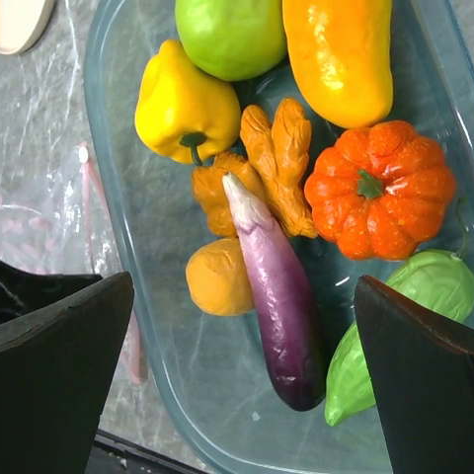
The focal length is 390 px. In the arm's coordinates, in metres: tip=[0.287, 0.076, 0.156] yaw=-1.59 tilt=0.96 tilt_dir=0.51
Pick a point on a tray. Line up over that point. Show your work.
Tray: pixel (104, 128)
Spot straight below the gripper: (341, 255)
Offset right in the image ≈ -0.295 m
Offset up in the image ≈ 0.109 m
Image right, in the arm's axes = (cos(yaw), sin(yaw)) = (cos(-1.59), sin(-1.59)) = (-0.019, -1.000)
Image up, in the arm's axes = (-sin(yaw), cos(yaw)) = (1.000, -0.019)
Move = offset right × image right + offset up × image up = -0.295 × (-0.019, -1.000) + 0.109 × (1.000, -0.019) = (0.115, 0.293) m
New position = tip + move = (0.287, 0.076) + (0.115, 0.293) = (0.402, 0.369) m
Length of the move = √(0.115² + 0.293²) = 0.315 m
Lined up already (within 0.02 m)? 0.315 ≥ 0.02, so no
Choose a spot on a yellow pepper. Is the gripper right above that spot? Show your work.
Yellow pepper: pixel (183, 99)
Spot straight below the gripper: (341, 255)
Offset right in the image ≈ -0.107 m
Offset up in the image ≈ 0.099 m
Image right, in the arm's axes = (cos(yaw), sin(yaw)) = (cos(-1.59), sin(-1.59)) = (-0.019, -1.000)
Image up, in the arm's axes = (-sin(yaw), cos(yaw)) = (1.000, -0.019)
Move = offset right × image right + offset up × image up = -0.107 × (-0.019, -1.000) + 0.099 × (1.000, -0.019) = (0.101, 0.105) m
New position = tip + move = (0.287, 0.076) + (0.101, 0.105) = (0.388, 0.181) m
Length of the move = √(0.101² + 0.105²) = 0.146 m
Lined up (within 0.02 m)? 0.146 ≥ 0.02, so no
